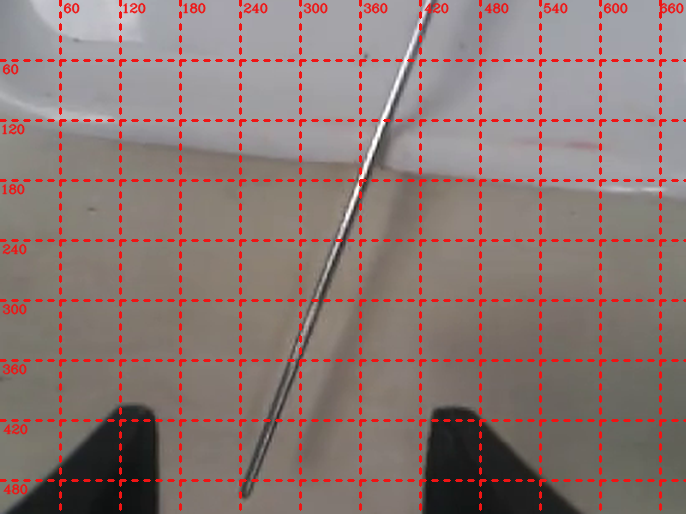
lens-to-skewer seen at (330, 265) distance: 18 centimeters
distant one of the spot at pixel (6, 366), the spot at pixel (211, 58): The spot at pixel (6, 366)
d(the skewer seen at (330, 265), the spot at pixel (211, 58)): 5 centimeters
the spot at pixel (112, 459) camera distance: 10 centimeters
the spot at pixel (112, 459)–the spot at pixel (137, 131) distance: 9 centimeters
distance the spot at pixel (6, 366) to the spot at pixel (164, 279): 5 centimeters
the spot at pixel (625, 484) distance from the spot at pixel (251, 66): 12 centimeters
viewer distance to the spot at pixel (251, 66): 17 centimeters
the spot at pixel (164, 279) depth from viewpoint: 19 centimeters
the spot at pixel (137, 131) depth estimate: 17 centimeters
